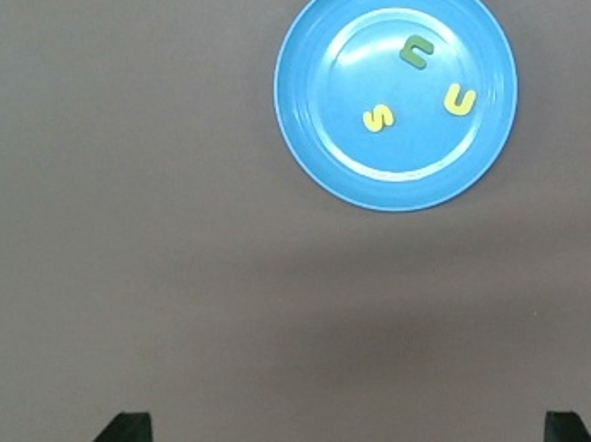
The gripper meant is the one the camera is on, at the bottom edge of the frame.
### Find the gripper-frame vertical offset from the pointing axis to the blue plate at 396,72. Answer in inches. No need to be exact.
Move 4 inches up.

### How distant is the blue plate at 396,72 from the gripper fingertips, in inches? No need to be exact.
16 inches from the fingertips.

